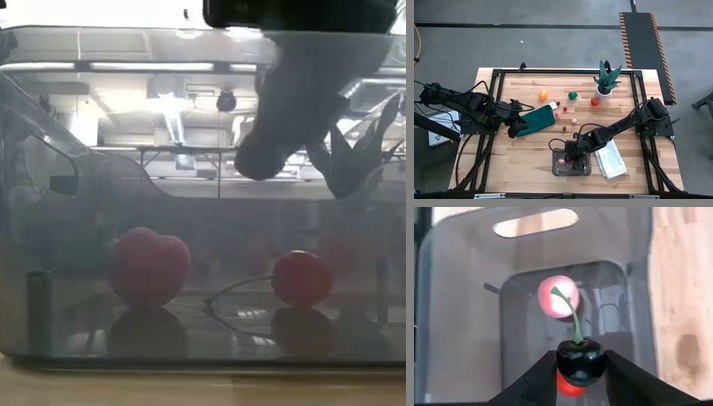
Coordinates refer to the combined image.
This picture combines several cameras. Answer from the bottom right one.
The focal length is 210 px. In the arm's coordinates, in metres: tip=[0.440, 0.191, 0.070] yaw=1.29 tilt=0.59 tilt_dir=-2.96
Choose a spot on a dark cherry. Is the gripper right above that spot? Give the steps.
Dark cherry: at (579, 360)
Where the gripper would land: (583, 359)
Gap right in the picture ≈ 0.001 m
Gap up in the picture ≈ -0.001 m
Picture right, in the arm's axes = (cos(yaw), sin(yaw)) = (cos(1.29), sin(1.29)) = (0.277, 0.961)
Picture up, in the arm's axes = (-sin(yaw), cos(yaw)) = (-0.961, 0.277)
Move = gap right · picture right + gap up · picture up = 0.001 · (0.277, 0.961) + (-0.001) · (-0.961, 0.277) = (0.001, 0.001) m
New position = tip + move = (0.440, 0.191) + (0.001, 0.001) = (0.441, 0.192) m
Length of the move = √(0.001² + 0.001²) = 0.001 m
Lined up (within 0.02 m)? 0.001 < 0.02, so yes
